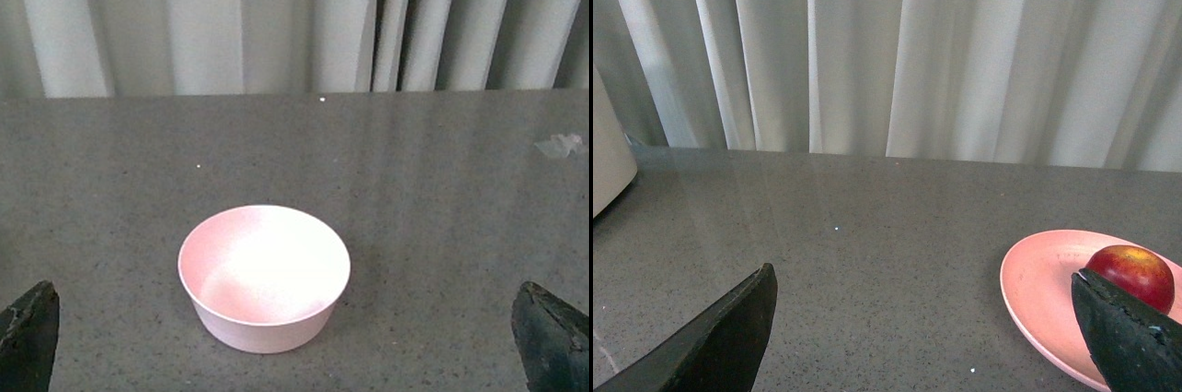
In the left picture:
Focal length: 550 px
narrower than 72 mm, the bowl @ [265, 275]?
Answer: no
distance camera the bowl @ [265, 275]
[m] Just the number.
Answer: 0.431
